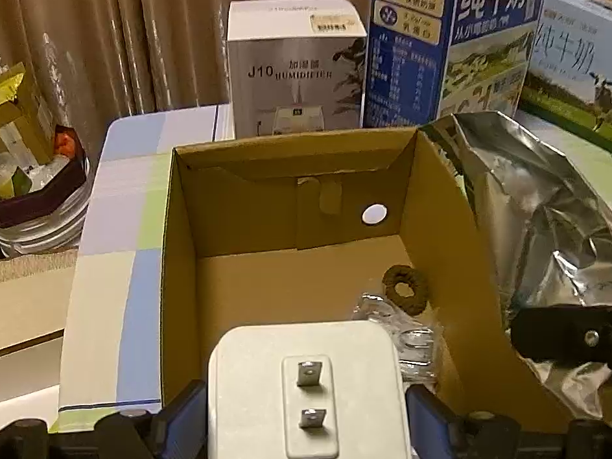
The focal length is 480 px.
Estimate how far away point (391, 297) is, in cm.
42.4
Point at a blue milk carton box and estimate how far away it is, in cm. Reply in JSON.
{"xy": [458, 0], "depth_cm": 36.2}
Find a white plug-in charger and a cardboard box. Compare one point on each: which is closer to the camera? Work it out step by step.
White plug-in charger: at (306, 404), depth ≈ 13.1 cm
Cardboard box: at (295, 53), depth ≈ 42.5 cm
Depths: 13.1 < 42.5
Closer to the camera: white plug-in charger
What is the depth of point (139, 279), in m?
0.449
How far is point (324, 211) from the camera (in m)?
0.443
